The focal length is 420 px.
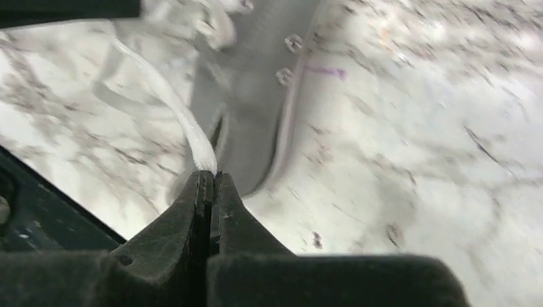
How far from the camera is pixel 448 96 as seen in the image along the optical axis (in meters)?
0.229

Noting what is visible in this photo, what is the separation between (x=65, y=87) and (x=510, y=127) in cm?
31.0

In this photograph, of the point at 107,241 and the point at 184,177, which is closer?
the point at 184,177

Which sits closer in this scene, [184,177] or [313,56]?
[313,56]

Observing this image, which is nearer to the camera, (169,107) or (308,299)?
(308,299)

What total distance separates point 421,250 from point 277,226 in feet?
0.287

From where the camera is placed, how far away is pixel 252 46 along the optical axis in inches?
7.84

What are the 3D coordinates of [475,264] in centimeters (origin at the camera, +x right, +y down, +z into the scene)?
(11.2, 6.1, 24.4)

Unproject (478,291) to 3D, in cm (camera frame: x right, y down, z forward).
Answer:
(11.4, 7.6, 24.7)

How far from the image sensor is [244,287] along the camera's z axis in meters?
0.033

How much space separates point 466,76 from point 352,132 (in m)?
0.066

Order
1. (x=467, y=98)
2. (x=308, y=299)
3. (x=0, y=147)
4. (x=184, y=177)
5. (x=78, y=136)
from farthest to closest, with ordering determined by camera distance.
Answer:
(x=0, y=147) > (x=78, y=136) > (x=184, y=177) > (x=467, y=98) > (x=308, y=299)

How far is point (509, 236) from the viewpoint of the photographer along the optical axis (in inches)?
9.25

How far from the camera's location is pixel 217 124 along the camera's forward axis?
215 mm

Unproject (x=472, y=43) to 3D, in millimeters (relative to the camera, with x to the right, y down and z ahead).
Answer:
(103, -57, 220)

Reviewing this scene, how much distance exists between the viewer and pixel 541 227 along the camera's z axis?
0.229m

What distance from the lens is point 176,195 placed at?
12.04 inches

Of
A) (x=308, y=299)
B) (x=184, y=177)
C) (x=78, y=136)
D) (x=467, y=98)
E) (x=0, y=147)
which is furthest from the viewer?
(x=0, y=147)

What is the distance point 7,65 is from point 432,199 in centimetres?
35.5

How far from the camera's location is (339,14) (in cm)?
23.9

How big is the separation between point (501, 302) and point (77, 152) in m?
0.311

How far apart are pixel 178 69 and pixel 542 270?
0.795ft

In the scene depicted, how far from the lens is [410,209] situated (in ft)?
0.819
